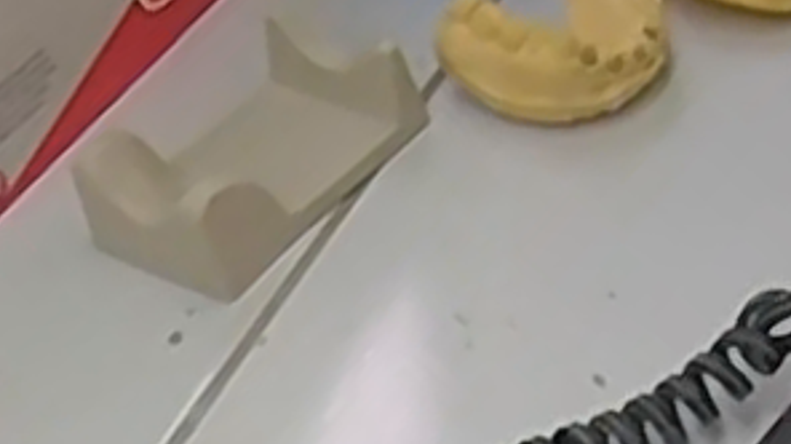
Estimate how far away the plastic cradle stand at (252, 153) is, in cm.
42.9
